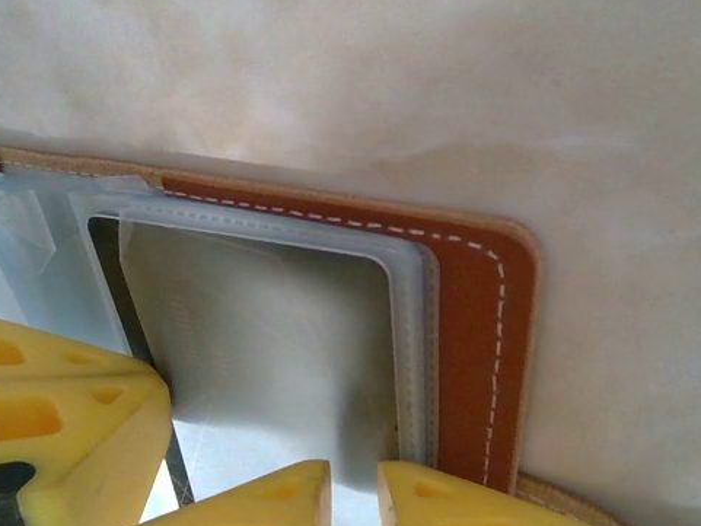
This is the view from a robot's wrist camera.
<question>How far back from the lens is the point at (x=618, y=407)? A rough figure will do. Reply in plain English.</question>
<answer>73 mm or so.</answer>
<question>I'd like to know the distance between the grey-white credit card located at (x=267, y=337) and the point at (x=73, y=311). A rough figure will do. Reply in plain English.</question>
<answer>The distance is about 50 mm.</answer>
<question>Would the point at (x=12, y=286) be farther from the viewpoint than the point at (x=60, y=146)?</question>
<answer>Yes.</answer>
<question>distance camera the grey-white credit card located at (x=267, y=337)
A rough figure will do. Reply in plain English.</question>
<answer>The depth is 93 mm.</answer>
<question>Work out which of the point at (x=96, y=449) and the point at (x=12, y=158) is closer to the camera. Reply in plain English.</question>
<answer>The closer one is the point at (x=96, y=449).</answer>
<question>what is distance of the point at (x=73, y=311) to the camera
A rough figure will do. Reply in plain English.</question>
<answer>The camera is 117 mm from the point at (x=73, y=311).</answer>
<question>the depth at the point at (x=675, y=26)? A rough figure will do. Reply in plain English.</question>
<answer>About 52 mm from the camera.</answer>
